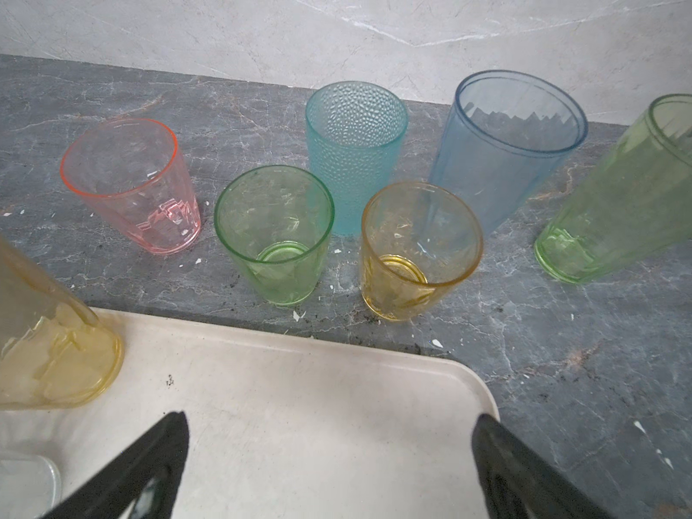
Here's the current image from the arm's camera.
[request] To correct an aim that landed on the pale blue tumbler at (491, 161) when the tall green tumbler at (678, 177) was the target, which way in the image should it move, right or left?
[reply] right
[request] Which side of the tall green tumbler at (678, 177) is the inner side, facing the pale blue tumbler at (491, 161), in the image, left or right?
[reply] left
